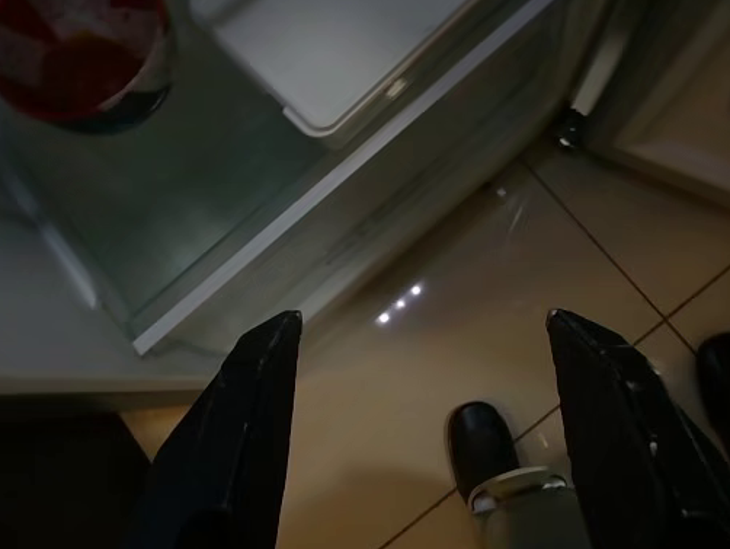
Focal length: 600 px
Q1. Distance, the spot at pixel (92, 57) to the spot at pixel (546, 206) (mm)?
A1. 504 millimeters

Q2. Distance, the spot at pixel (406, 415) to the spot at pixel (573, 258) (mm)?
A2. 274 millimeters

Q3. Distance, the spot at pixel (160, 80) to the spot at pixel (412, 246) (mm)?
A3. 376 millimeters

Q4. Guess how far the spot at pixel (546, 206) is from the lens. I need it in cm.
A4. 71.4 centimeters

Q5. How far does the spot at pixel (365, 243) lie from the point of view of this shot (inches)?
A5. 25.3 inches

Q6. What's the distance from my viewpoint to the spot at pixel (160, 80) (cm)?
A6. 43.6 centimeters

